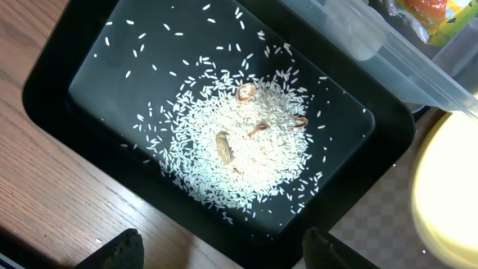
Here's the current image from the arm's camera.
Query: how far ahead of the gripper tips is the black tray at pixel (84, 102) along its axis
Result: Roughly 17.0 centimetres ahead of the tips.
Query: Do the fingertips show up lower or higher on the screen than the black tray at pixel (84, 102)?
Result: The fingertips are lower in the image.
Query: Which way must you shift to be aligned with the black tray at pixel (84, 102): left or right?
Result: Left, that's it.
